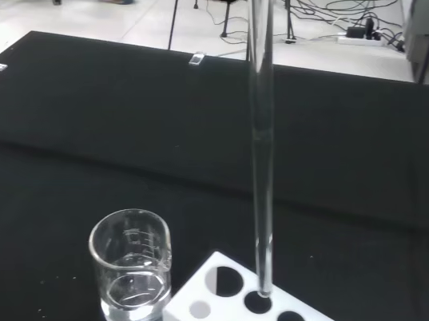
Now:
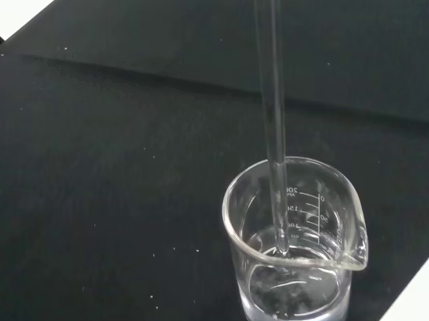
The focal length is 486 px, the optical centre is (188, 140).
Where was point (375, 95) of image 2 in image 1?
[203, 170]
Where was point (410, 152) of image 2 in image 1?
[220, 208]
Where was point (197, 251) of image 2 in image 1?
[74, 278]
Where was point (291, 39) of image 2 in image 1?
[152, 127]
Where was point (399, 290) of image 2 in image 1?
hidden
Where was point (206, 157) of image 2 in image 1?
[85, 213]
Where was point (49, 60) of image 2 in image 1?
out of view
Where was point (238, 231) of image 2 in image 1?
[100, 256]
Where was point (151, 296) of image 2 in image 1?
[40, 310]
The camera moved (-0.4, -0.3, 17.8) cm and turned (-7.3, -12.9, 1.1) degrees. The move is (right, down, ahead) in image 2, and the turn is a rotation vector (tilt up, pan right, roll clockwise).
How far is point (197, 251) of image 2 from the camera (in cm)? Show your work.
In image 1: (74, 278)
Lens distortion: small
With the camera's turn undone = (74, 278) rotated by (7.3, 12.9, -1.1) degrees = (189, 211)
Disparity in y = 211 - 251 = -40 px
Pixels from centre = 211 - 140 = 71 px
Depth = (focal length * move down - pixels from centre * move ahead) / disparity = (486 * (-0.3) - 71 * 17.8) / (-40) = (-145.8 - 1263.8) / (-40) = -1409.6 / (-40) = 35.2 cm
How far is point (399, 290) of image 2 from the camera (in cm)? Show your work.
In image 1: hidden, so can't triangulate
Estimated depth: about 30.1 cm
